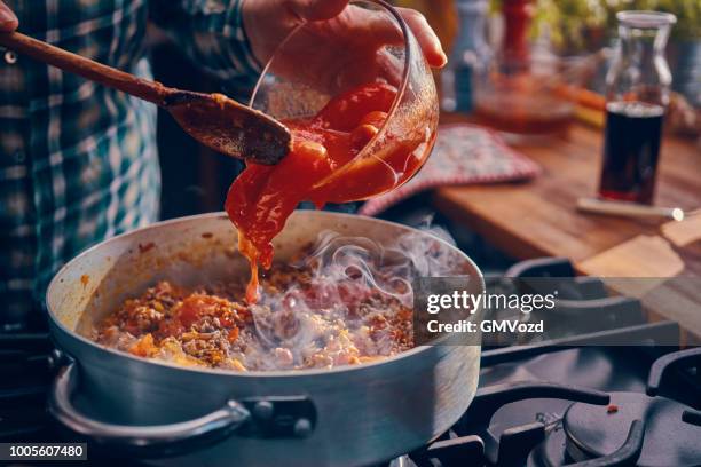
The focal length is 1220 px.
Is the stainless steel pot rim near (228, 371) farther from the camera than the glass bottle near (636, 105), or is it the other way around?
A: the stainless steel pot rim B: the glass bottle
B

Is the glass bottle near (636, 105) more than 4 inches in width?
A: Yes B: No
B

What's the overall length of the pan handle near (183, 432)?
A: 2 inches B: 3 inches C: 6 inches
C

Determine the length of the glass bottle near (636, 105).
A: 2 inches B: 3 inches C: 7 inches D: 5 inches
C

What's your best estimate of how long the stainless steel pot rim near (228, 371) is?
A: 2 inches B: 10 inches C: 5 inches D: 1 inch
B

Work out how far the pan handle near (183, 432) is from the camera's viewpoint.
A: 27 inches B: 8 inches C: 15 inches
A

